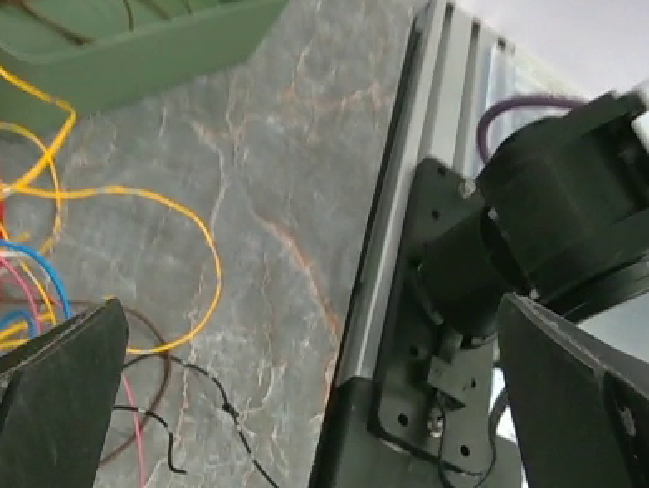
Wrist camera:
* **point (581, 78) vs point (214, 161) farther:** point (581, 78)
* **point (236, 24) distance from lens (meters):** 0.340
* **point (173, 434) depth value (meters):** 0.270
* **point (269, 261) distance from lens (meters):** 0.338
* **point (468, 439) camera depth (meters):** 0.338
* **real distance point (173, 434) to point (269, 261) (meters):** 0.104
